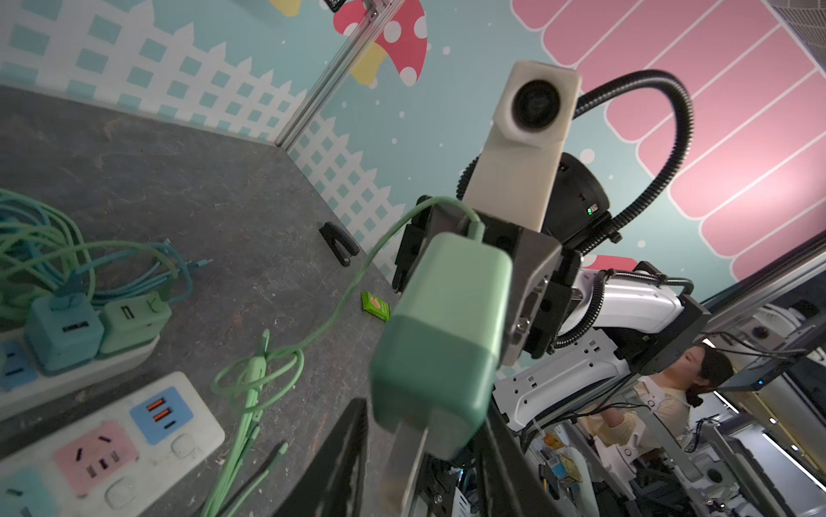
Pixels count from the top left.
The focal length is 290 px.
**Determine if the end effector, advanced 8 cm along its pointing direction, would still be short of the shorter power strip at (99, 469). Format: JSON**
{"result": false}

**how far is the shorter power strip at (99, 469) off the gripper centerline, left or right in centimeters? Format: JSON Use signs: + is left.**
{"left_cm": 22.2}

**In the end effector's frame, what's the up/down move from the current aim to the shorter power strip at (99, 469) in centimeters? Format: JSON Count up as positive.**
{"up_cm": -13.0}

